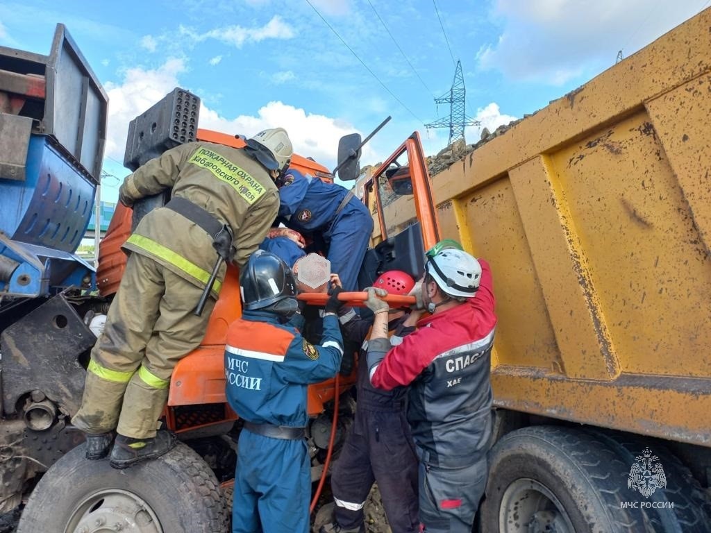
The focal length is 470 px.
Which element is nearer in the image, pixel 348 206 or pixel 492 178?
pixel 492 178

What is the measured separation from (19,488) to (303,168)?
2668 millimetres

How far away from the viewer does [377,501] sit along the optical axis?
3.36 m

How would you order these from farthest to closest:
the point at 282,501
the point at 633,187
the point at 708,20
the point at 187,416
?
the point at 187,416 → the point at 282,501 → the point at 633,187 → the point at 708,20

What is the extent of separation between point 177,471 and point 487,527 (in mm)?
1617

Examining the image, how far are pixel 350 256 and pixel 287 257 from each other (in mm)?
466

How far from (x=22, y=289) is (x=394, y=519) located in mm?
2310

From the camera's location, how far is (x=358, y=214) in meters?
3.15

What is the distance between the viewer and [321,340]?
8.50ft

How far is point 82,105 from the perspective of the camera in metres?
3.54

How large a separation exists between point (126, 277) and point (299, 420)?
45.1 inches

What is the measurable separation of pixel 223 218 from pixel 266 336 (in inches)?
26.7

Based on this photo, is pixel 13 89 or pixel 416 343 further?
pixel 13 89

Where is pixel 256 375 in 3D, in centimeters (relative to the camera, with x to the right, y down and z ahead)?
(-47, 52, 223)

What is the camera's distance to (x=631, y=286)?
1.90m

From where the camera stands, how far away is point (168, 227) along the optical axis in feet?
7.67

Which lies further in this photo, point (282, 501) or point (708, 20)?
point (282, 501)

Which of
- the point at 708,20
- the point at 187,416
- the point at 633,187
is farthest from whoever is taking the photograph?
the point at 187,416

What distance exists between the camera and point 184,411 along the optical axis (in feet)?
9.02

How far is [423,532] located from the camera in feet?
7.84

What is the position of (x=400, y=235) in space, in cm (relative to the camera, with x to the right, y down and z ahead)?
(29, -20, 305)

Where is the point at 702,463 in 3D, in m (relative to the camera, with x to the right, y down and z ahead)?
(1.35, 0.76, 1.82)

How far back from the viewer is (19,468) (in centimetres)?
270
